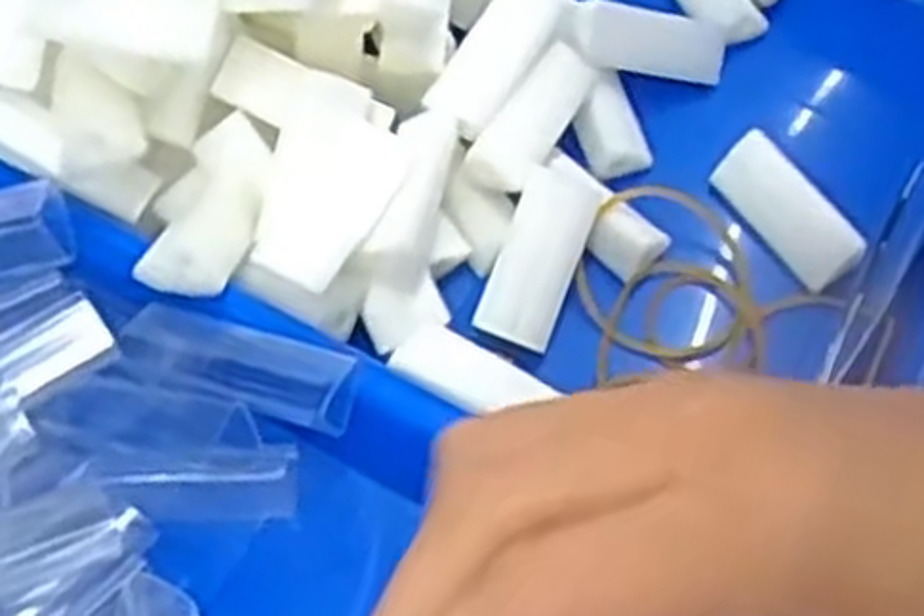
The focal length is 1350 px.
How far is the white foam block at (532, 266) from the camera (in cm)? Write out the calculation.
Opposite edges: (578, 165), (502, 344)
Actual size ≈ 5.1 cm
Size in the image = sqrt((578 - 502)^2 + (344 - 165)^2) = 194 px
Depth = focal length * actual size / size in the image = 1350 * 5.1 / 194 = 35.5 cm
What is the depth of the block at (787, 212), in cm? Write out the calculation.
Opposite edges: (729, 150), (846, 275)
Actual size ≈ 4.7 cm
Size in the image = sqrt((846 - 729)^2 + (275 - 150)^2) = 171 px
Depth = focal length * actual size / size in the image = 1350 * 4.7 / 171 = 37.1 cm
